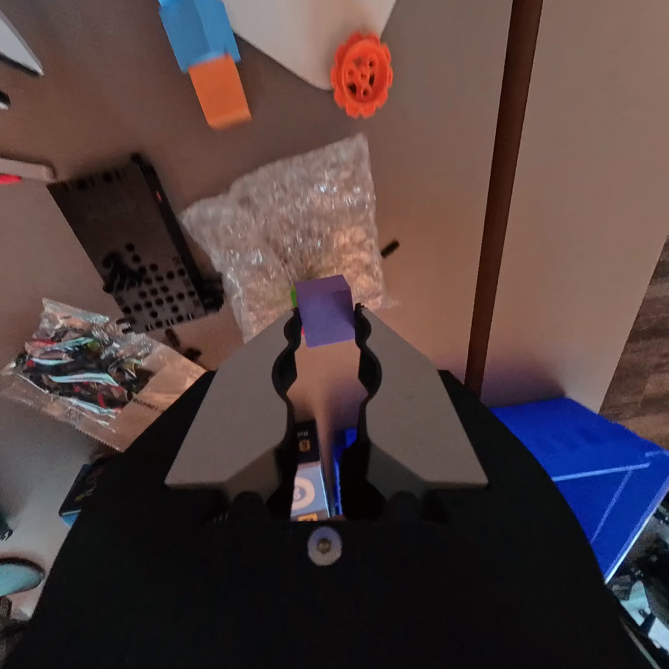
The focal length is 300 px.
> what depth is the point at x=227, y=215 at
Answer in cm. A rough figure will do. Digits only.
19
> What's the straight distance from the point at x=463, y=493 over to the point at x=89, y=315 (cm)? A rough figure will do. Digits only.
26
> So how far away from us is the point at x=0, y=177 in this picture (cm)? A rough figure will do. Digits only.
19
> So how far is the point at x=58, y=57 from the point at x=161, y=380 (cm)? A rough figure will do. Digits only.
22
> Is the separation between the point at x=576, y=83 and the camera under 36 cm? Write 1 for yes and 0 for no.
1
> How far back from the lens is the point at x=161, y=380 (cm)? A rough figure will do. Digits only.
26
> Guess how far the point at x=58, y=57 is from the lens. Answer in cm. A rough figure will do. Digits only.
17
